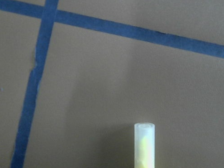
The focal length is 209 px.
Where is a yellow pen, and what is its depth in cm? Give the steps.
Pixel: (145, 146)
Edges: (134, 148), (154, 148)
Apparent size = 154 − 134 = 20 px
Actual size ≈ 1.6 cm
Distance from the camera = focal length × actual size ÷ apparent size = 209 × 1.6 ÷ 20 = 16.7 cm
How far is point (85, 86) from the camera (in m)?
0.168
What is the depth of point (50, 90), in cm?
16.7
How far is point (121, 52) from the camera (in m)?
0.169
